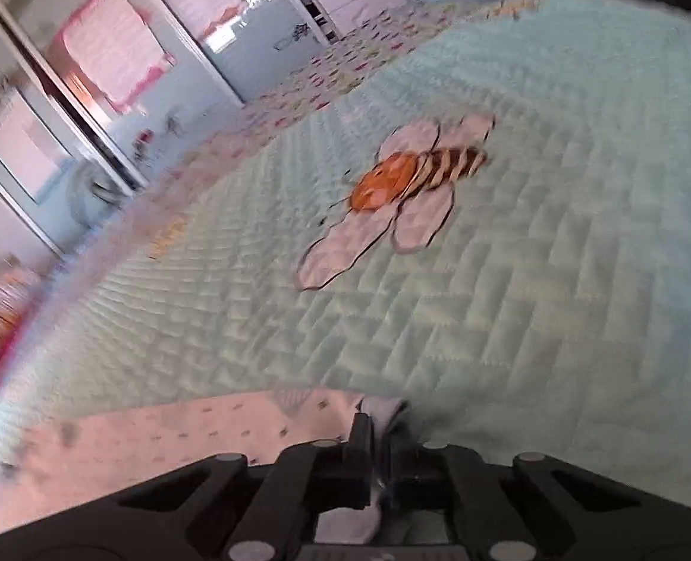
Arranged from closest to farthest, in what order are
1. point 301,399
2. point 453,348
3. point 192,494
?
point 192,494 → point 453,348 → point 301,399

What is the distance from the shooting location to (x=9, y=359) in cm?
122.9

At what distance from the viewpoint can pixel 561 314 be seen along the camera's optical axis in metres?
0.140

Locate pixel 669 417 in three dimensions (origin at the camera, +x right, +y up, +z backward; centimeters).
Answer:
(8.8, -3.6, -9.3)

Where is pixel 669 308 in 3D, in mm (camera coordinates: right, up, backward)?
(102, -7, -114)

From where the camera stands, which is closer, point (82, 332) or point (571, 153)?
point (571, 153)

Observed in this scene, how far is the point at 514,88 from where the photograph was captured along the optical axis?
0.953 ft

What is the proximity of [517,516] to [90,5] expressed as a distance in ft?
8.363

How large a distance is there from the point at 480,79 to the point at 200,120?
2.084 metres

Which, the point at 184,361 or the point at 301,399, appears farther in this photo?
the point at 184,361

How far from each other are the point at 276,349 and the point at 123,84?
2302mm

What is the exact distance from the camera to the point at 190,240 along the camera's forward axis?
0.514 metres

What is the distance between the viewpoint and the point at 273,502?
7.1 centimetres

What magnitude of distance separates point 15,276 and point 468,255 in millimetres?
1865

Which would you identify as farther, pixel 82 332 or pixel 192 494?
pixel 82 332

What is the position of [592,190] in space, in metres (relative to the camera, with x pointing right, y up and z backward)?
(0.107, 0.042, -0.172)

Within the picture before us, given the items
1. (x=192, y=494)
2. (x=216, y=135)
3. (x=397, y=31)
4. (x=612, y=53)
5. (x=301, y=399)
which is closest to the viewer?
(x=192, y=494)

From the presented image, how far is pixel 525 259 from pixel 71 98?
2.536 metres

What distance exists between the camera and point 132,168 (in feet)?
7.201

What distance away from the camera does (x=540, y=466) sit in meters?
0.076

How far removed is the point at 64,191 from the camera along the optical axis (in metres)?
2.185

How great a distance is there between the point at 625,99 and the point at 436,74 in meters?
0.247

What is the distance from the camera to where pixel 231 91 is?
6.731 feet
